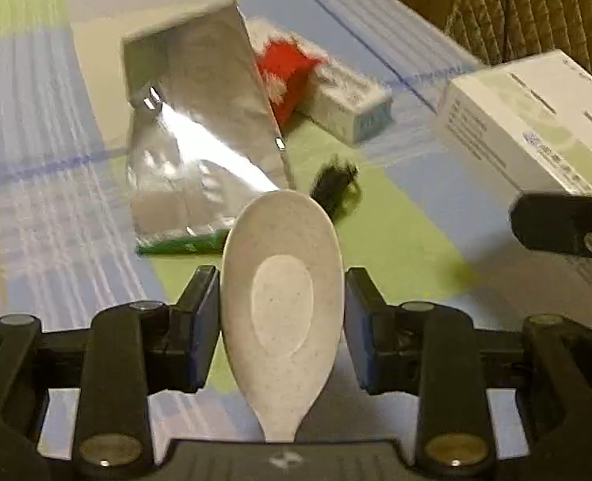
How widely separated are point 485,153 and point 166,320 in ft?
0.430

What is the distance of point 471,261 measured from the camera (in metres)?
0.309

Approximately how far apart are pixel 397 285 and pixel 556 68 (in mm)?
130

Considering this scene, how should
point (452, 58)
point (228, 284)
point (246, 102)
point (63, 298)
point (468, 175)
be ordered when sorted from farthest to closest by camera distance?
point (452, 58) > point (468, 175) > point (246, 102) > point (63, 298) > point (228, 284)

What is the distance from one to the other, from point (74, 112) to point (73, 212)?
0.092 metres

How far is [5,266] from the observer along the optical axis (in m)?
0.272

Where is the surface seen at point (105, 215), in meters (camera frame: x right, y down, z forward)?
(-0.102, -0.012, 0.306)

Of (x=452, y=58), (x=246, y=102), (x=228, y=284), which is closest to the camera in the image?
(x=228, y=284)

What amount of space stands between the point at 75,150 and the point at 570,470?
334 mm

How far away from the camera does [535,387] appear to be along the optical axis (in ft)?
0.285

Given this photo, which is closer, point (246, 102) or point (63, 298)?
point (63, 298)

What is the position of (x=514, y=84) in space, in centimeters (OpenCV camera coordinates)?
(8.1, -5.5, 20.2)

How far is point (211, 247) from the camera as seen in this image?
0.969 feet

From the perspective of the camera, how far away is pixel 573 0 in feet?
2.470

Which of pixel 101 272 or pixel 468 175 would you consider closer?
pixel 101 272

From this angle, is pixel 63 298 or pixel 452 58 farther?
pixel 452 58

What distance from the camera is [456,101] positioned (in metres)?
0.199

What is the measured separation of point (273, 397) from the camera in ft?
0.488

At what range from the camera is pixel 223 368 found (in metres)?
0.251

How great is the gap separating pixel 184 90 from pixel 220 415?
175 millimetres

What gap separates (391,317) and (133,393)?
5.6 cm

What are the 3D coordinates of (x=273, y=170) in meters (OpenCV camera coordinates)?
(-0.012, -0.035, 0.296)

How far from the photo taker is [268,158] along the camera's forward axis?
299 mm
